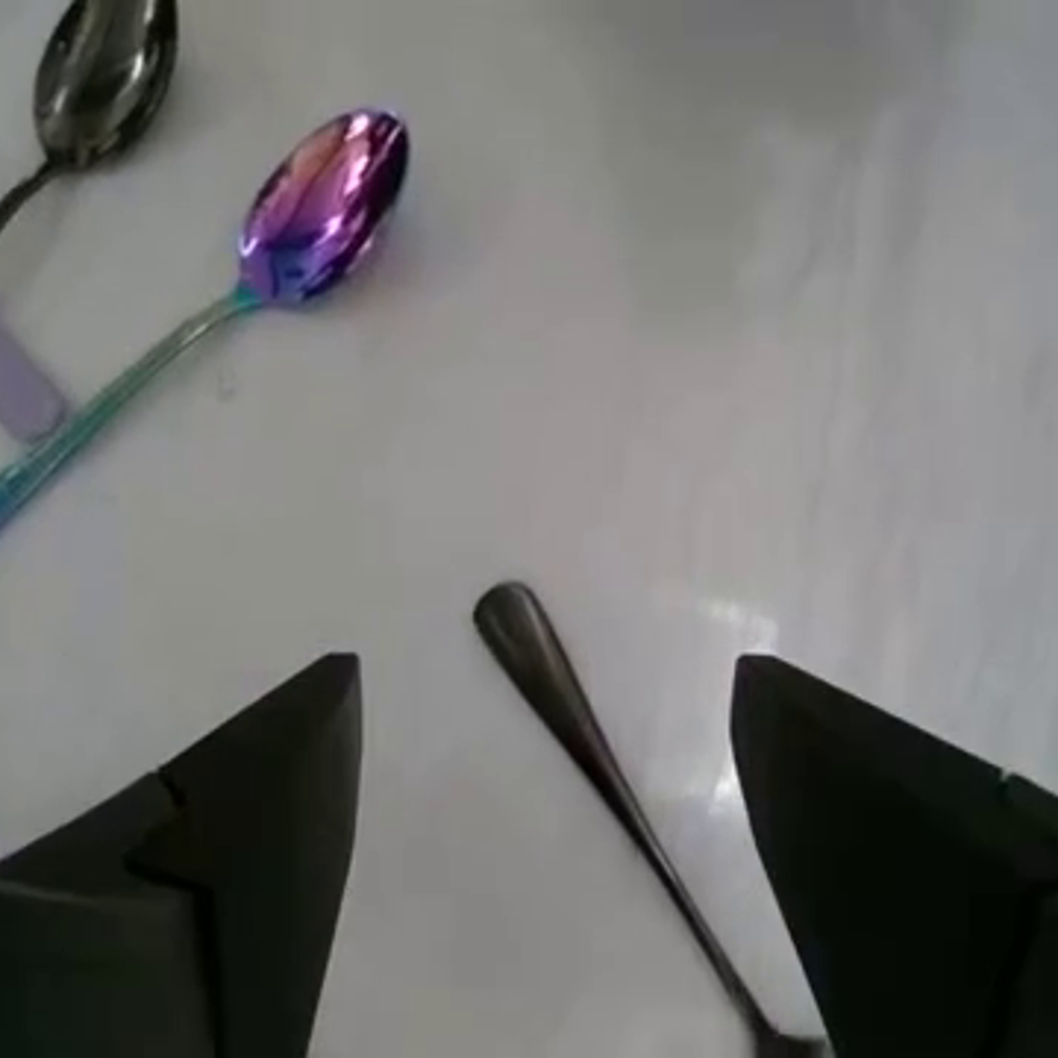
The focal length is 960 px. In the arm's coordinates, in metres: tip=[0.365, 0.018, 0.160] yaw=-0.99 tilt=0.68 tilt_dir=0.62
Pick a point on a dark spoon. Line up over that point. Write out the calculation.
Dark spoon: at (612, 780)
Going straight down, the gripper lands at: (526, 785)
Offset right in the picture ~ 0.023 m
Offset up in the picture ~ 0.002 m
Picture right, in the arm's axes = (cos(yaw), sin(yaw)) = (cos(-0.99), sin(-0.99)) = (0.549, -0.836)
Picture up, in the arm's axes = (-sin(yaw), cos(yaw)) = (0.836, 0.549)
Move = offset right * picture right + offset up * picture up = 0.023 * (0.549, -0.836) + 0.002 * (0.836, 0.549) = (0.014, -0.018) m
Target = tip + move = (0.365, 0.018) + (0.014, -0.018) = (0.379, 0.000) m
Length of the move = sqrt(0.014**2 + (-0.018)**2) = 0.023 m
Lined up before the move (within 0.02 m)? 0.023 >= 0.02, so no
